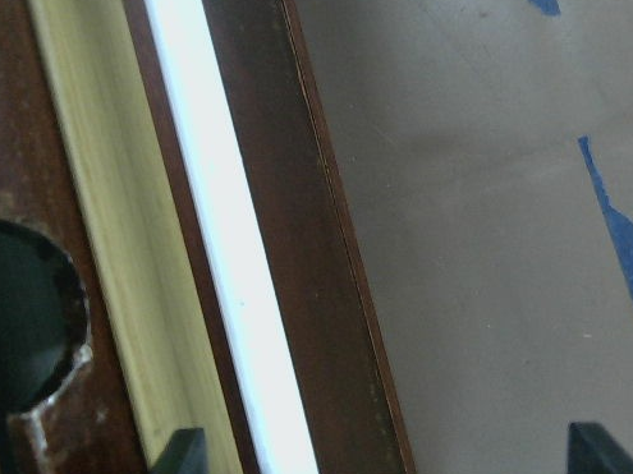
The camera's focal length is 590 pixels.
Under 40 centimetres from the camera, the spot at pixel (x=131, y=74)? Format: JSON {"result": true}
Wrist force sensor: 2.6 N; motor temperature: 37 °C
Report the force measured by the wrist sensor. 2.6 N
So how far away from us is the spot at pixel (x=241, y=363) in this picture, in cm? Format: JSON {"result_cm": 13.3}
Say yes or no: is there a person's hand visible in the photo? No, there is no person's hand visible in the photo.
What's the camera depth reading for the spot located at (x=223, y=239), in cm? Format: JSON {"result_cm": 13.2}
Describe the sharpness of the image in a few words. Slightly soft and grainy
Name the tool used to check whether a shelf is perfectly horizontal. A spirit level
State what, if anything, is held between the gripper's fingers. Nothing visible
